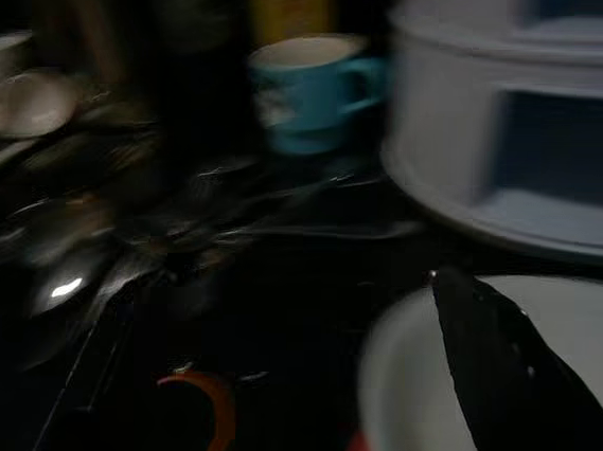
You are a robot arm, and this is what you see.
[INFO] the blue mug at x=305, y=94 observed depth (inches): 13.7
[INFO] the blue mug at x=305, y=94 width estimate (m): 0.110
